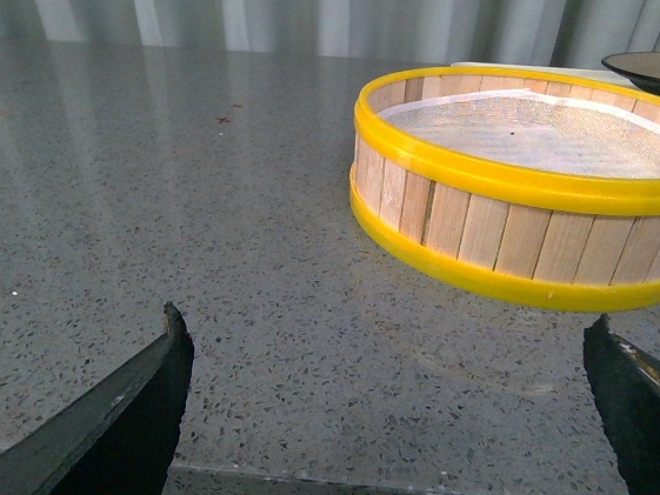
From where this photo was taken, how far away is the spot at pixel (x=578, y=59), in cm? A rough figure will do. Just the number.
71

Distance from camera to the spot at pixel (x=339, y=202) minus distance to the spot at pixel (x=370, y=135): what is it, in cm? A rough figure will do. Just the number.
6

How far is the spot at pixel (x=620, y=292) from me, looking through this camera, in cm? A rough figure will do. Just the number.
21

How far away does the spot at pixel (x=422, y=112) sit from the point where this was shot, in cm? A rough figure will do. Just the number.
36

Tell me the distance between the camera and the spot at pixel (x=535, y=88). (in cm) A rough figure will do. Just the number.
37

